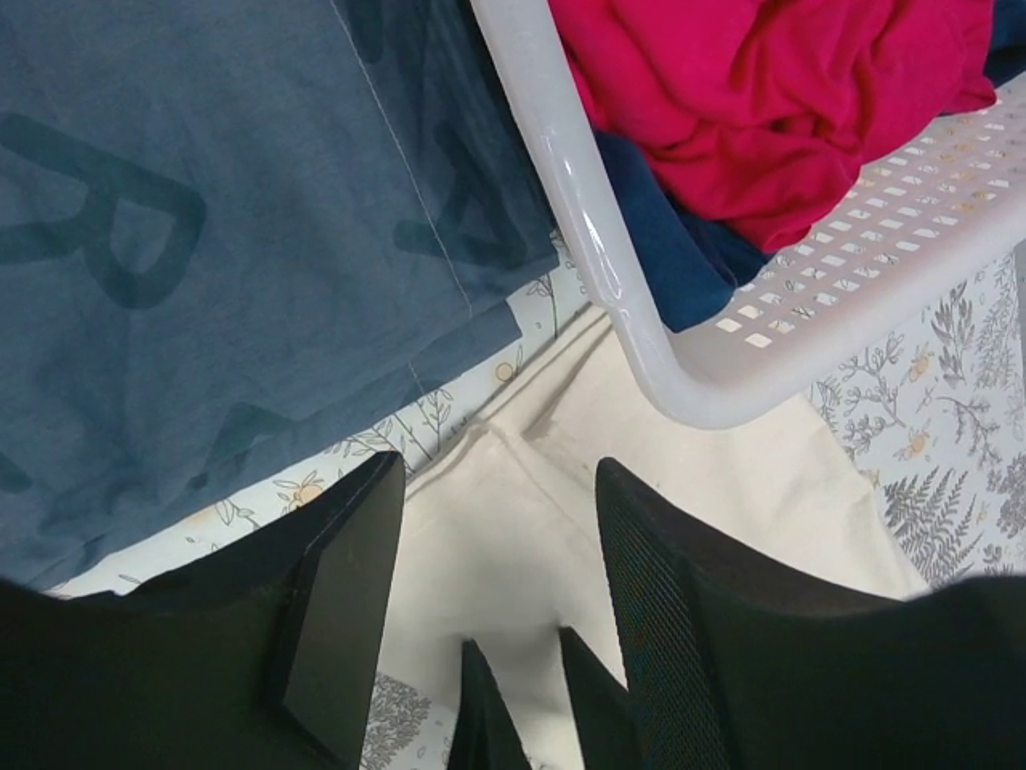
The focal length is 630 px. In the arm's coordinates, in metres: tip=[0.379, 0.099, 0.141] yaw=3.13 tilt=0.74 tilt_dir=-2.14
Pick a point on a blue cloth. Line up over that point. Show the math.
Blue cloth: at (696, 260)
Where the gripper would land: (389, 379)
Offset right in the picture: about 0.090 m
Offset up in the picture: about 0.043 m
Picture right, in the arm's axes = (cos(yaw), sin(yaw)) = (cos(3.13), sin(3.13)) = (-1.000, 0.012)
Picture up, in the arm's axes = (-sin(yaw), cos(yaw)) = (-0.012, -1.000)
Move = offset right * picture right + offset up * picture up = 0.090 * (-1.000, 0.012) + 0.043 * (-0.012, -1.000) = (-0.091, -0.042) m
Goal = tip + move = (0.379, 0.099) + (-0.091, -0.042) = (0.288, 0.057) m
Distance to move = sqrt((-0.091)^2 + (-0.042)^2) = 0.100 m
Lined up before the move (within 0.02 m)? 0.100 >= 0.02, so no
